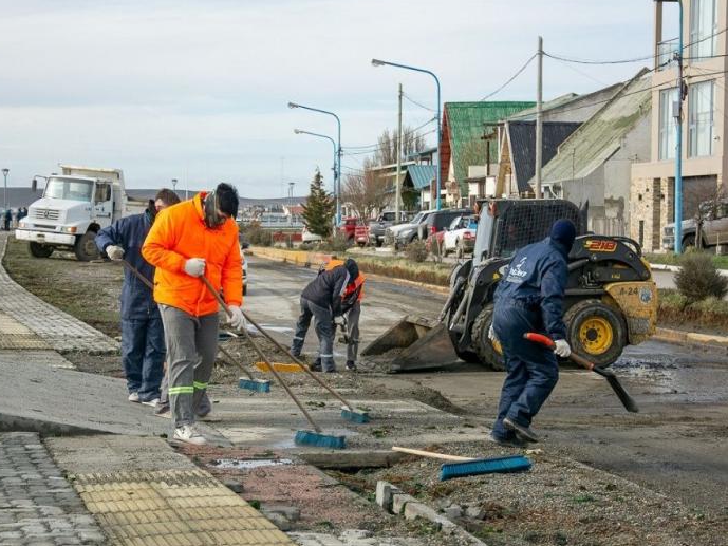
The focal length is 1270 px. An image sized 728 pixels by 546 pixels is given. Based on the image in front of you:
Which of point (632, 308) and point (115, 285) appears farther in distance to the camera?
point (115, 285)

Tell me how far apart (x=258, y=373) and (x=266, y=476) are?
6.19 m

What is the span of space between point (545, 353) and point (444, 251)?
35592 mm

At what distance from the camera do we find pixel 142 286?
1110cm

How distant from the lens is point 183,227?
9.17 m

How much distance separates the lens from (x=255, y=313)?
23424 mm

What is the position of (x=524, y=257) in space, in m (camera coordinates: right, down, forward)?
(1.22, -0.12, 9.69)

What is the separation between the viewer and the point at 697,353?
17.8 m

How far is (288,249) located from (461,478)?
47.0 metres

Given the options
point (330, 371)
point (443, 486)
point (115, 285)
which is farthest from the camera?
point (115, 285)

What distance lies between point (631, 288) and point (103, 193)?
27507 millimetres

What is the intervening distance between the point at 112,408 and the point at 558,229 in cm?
389

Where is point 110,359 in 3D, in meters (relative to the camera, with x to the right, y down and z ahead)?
(-2.96, 1.01, 14.88)

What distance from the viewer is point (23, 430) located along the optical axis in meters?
8.86

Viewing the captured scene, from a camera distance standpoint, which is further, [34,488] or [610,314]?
[610,314]

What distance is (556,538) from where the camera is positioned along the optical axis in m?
6.63

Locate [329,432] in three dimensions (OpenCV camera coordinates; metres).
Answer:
(-0.27, 1.22, 9.72)

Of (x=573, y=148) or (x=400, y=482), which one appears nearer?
(x=400, y=482)

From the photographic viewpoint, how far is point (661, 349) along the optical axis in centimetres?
1845

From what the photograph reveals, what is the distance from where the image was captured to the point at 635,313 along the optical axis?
1557 cm

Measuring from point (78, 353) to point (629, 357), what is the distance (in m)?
7.25

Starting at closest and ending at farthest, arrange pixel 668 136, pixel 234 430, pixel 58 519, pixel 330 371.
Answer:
1. pixel 58 519
2. pixel 234 430
3. pixel 330 371
4. pixel 668 136

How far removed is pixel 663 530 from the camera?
6.71m
